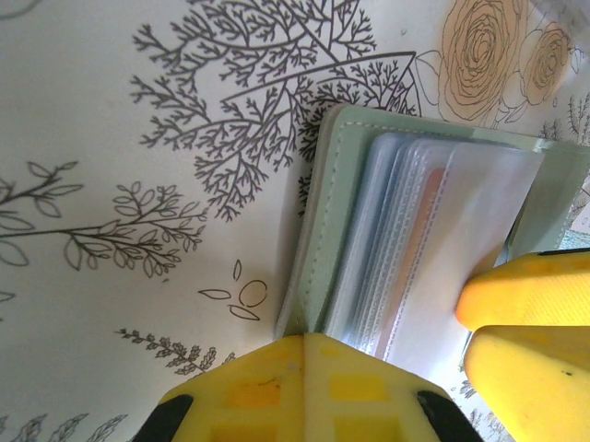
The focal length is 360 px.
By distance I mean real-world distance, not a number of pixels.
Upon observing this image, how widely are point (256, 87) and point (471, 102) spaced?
0.071m

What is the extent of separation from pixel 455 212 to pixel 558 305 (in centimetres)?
4.9

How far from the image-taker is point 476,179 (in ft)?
0.333

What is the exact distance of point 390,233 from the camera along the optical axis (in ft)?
0.289

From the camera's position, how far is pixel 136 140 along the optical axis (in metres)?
0.057

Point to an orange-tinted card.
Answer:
(429,207)

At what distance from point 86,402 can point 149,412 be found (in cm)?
1.5

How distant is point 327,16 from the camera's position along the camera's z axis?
0.223 ft

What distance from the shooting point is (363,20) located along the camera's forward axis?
73 mm

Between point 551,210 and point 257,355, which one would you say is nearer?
point 257,355

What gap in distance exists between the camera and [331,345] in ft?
0.273

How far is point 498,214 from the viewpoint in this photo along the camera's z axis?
0.395 feet

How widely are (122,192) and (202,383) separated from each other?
1.51 inches

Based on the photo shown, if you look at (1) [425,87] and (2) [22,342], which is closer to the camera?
(2) [22,342]

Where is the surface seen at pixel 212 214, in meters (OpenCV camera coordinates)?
(-0.017, -0.001, 0.069)

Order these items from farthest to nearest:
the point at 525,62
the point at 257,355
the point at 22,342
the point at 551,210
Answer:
the point at 551,210 > the point at 525,62 > the point at 257,355 > the point at 22,342

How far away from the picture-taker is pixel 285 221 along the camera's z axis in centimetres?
8.0

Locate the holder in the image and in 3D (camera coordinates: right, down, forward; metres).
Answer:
[336,212], at (0.009, -0.002, 0.082)

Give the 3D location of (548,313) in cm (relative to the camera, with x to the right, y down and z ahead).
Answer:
(8.1, 3.0, 11.5)
